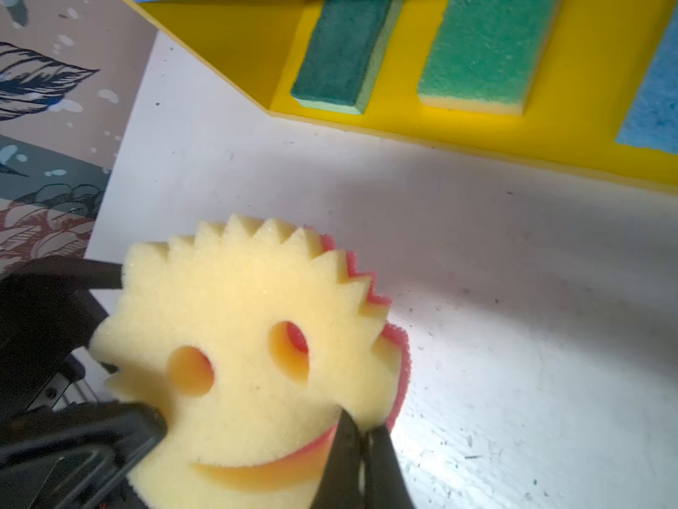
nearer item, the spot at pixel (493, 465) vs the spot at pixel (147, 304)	spot at pixel (147, 304)
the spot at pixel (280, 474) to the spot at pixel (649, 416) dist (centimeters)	18.4
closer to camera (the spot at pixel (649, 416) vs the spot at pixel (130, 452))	spot at pixel (130, 452)
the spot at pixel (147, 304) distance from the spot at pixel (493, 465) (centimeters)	20.1
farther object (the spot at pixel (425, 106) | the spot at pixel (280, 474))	spot at pixel (425, 106)
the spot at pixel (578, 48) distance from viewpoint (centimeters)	16.2
